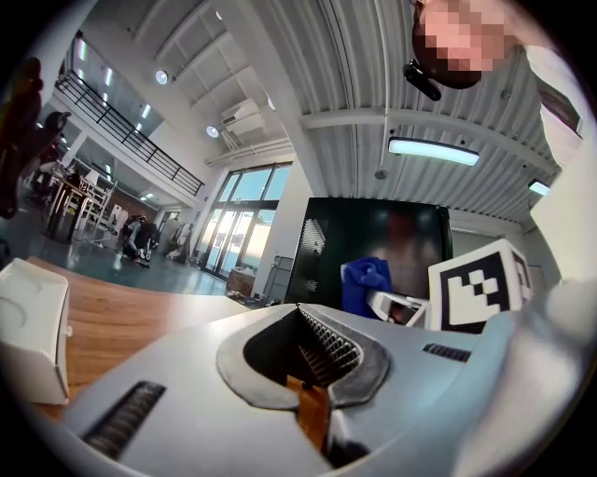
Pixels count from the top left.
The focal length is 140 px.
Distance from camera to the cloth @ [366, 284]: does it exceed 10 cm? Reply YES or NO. YES
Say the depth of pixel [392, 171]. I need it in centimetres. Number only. 200
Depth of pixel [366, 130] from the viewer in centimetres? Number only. 150
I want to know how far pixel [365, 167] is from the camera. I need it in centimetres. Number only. 211
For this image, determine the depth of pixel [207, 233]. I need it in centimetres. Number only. 506
